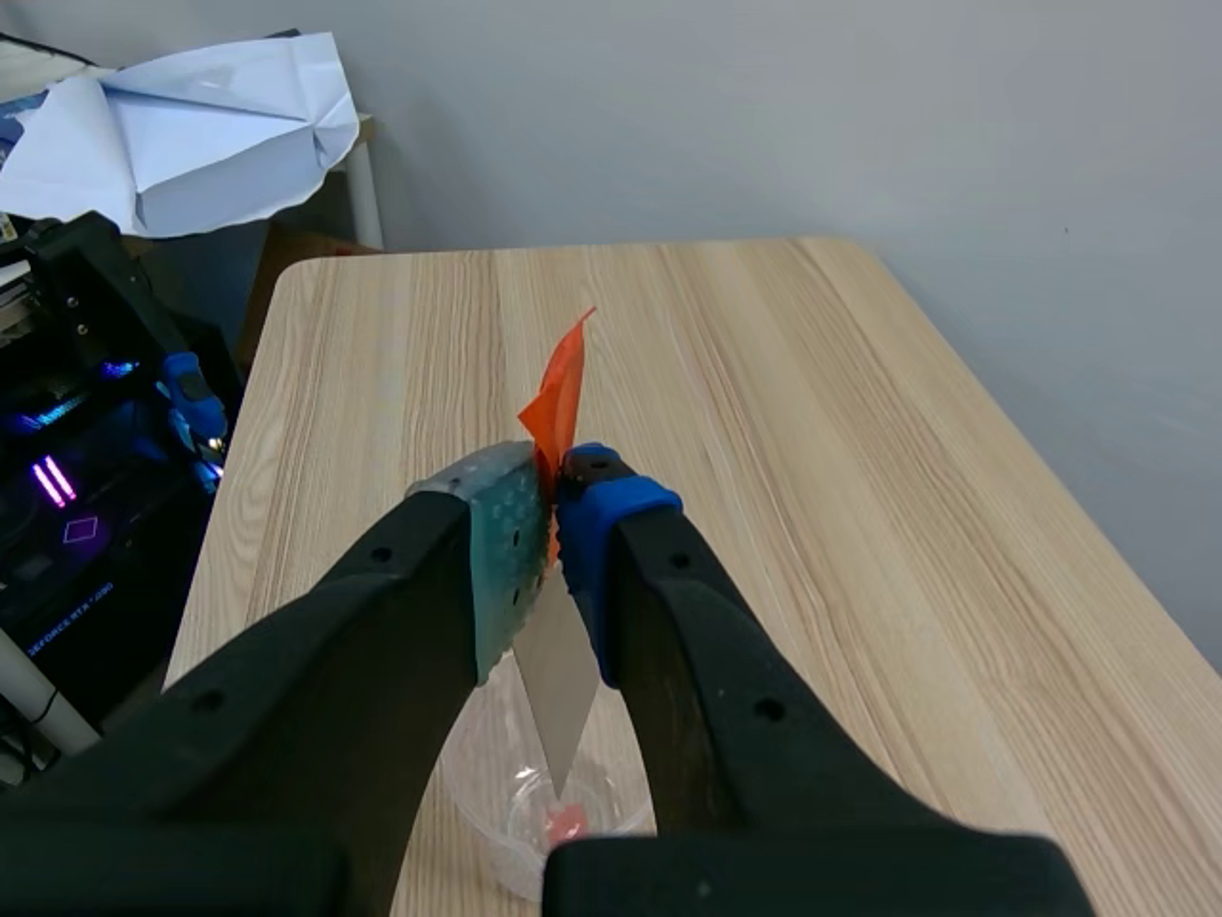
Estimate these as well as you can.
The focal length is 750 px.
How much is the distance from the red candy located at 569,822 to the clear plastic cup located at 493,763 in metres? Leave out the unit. 0.05
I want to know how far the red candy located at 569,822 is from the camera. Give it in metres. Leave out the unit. 0.36
